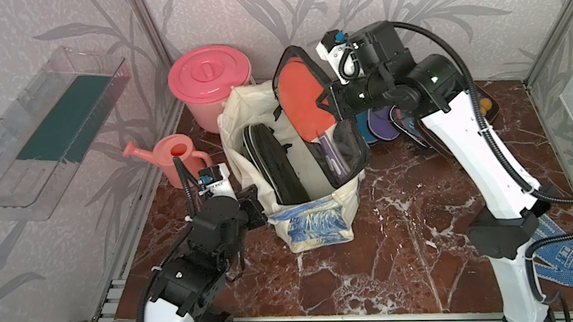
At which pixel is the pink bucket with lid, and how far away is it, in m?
(195, 75), 0.989 m
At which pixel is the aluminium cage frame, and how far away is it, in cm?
(171, 90), 96.6 cm
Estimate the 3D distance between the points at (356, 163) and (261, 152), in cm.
29.1
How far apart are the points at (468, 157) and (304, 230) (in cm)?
43.4
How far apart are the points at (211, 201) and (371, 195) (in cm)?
48.1
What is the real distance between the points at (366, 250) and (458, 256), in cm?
21.7
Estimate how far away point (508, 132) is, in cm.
110.5
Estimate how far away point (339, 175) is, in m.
0.714
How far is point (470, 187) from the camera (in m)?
0.987
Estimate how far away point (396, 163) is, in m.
1.037
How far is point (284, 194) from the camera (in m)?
0.799
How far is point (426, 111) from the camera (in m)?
0.497
